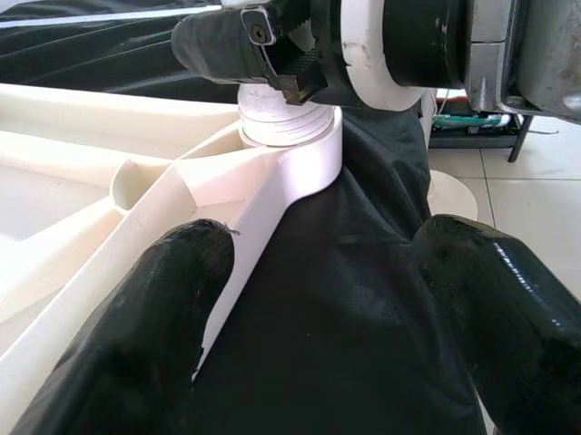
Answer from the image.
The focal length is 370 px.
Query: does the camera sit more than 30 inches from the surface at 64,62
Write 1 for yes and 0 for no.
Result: 0
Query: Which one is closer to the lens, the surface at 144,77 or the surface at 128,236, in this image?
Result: the surface at 128,236
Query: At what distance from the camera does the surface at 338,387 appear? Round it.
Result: 6 inches
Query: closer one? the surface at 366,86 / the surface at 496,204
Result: the surface at 366,86
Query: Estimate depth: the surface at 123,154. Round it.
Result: 8 inches
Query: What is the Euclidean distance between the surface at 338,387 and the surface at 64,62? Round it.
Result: 16 inches
